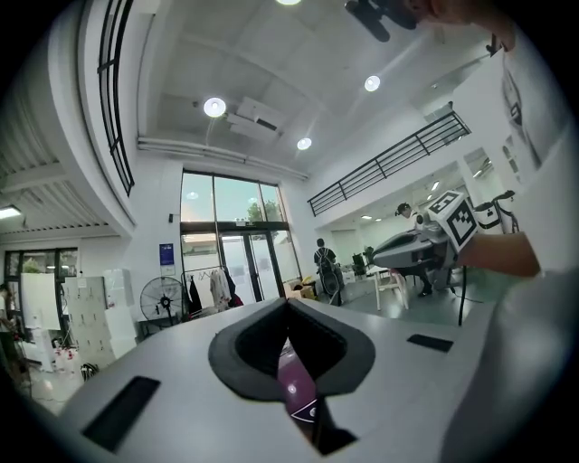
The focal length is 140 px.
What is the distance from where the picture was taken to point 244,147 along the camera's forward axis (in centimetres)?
428.5

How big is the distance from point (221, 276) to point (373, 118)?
6.657 metres

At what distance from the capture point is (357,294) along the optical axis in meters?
3.181

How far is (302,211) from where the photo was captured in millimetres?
5366

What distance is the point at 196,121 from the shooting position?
2936 mm

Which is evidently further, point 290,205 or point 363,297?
point 290,205

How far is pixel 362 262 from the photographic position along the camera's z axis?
6001 millimetres

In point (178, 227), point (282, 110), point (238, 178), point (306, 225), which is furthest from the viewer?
point (306, 225)

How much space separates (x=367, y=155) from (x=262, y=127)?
3.422 m

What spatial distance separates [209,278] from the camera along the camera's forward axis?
2817 millimetres

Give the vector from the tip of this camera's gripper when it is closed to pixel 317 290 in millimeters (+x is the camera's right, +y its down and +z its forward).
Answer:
(1050, 1896, 4145)

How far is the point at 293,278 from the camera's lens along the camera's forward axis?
445.1 centimetres

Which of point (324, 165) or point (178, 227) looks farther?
point (324, 165)

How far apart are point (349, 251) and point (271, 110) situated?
6788mm

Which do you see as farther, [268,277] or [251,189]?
[251,189]

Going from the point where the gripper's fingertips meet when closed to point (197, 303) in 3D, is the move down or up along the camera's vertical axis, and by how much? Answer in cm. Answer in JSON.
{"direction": "down", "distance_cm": 135.9}

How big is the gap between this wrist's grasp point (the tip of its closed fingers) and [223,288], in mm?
2963

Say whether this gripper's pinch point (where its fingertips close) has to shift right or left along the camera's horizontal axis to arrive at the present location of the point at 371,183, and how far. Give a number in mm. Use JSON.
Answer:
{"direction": "right", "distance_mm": 2745}

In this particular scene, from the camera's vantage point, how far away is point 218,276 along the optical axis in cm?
264.7

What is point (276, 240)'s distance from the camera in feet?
14.931

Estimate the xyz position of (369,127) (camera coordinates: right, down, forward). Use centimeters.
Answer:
(290.0, -361.4, 356.4)

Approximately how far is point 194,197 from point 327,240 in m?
5.140

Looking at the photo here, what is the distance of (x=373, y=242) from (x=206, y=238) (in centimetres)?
716.0

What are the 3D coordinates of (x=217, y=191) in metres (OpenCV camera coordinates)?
(-2.040, -1.236, 3.807)

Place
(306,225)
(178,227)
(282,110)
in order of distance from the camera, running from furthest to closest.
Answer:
(306,225) → (282,110) → (178,227)

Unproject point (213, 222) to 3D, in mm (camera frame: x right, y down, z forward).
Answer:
(-1886, -241, 3390)

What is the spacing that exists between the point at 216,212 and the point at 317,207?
3.774 metres
